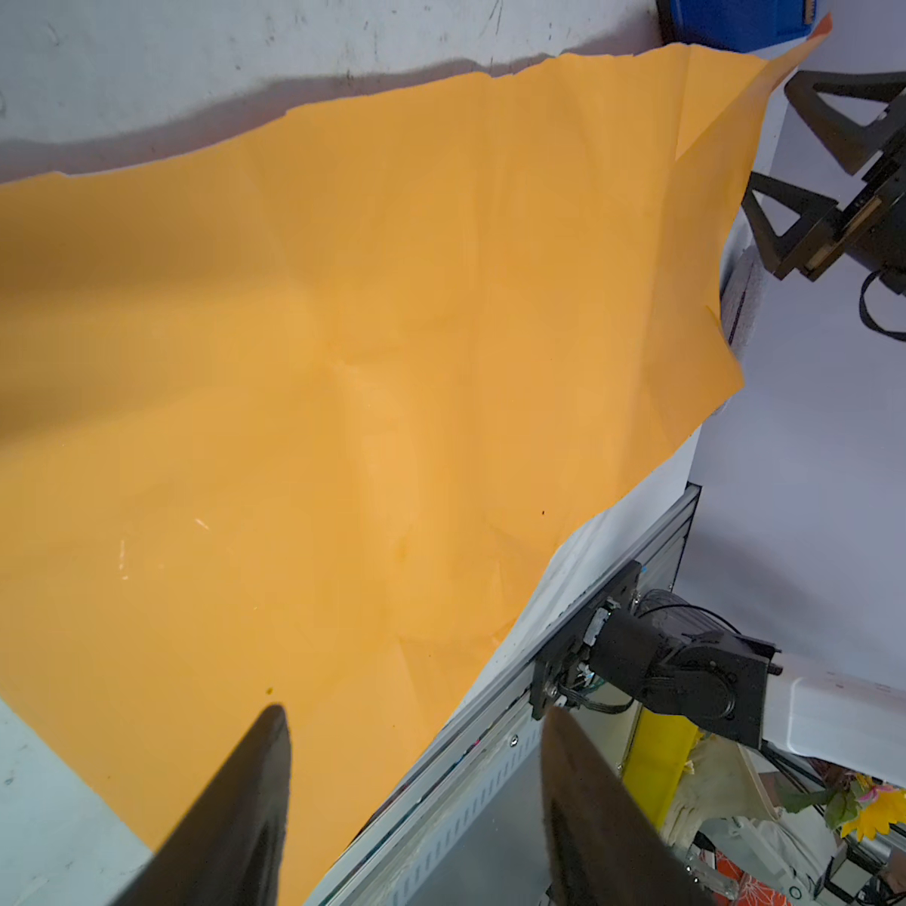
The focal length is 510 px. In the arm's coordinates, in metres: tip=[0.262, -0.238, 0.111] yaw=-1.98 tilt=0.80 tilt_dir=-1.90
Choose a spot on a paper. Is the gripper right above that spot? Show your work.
Paper: at (215, 417)
Going straight down, the gripper lands at: (188, 535)
Gap right in the image ~ 0.013 m
Gap up in the image ~ 0.033 m
Image right, in the arm's axes = (cos(yaw), sin(yaw)) = (cos(-1.98), sin(-1.98)) = (-0.398, -0.917)
Image up, in the arm's axes = (-sin(yaw), cos(yaw)) = (0.917, -0.398)
Move = gap right * image right + gap up * image up = 0.013 * (-0.398, -0.917) + 0.033 * (0.917, -0.398) = (0.025, -0.025) m
Target = tip + move = (0.262, -0.238) + (0.025, -0.025) = (0.287, -0.263) m
Length of the move = sqrt(0.025**2 + (-0.025)**2) = 0.035 m
Lined up (within 0.02 m)? 0.035 >= 0.02, so no
